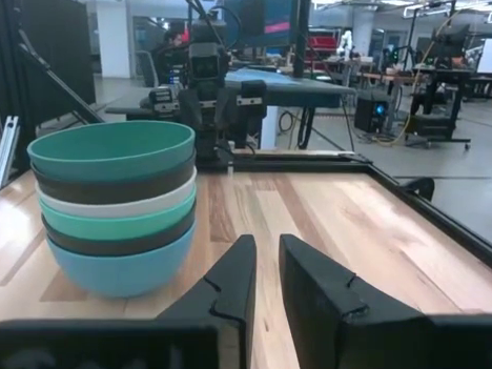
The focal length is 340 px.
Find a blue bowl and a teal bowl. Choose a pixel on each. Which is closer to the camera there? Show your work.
Blue bowl: pixel (117, 277), depth ≈ 29.9 cm
Teal bowl: pixel (149, 154), depth ≈ 26.7 cm
Comparison: 26.7 < 29.9
Closer to the camera: teal bowl
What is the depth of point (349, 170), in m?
0.776
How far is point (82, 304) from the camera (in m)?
0.343
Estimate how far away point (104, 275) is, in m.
0.298
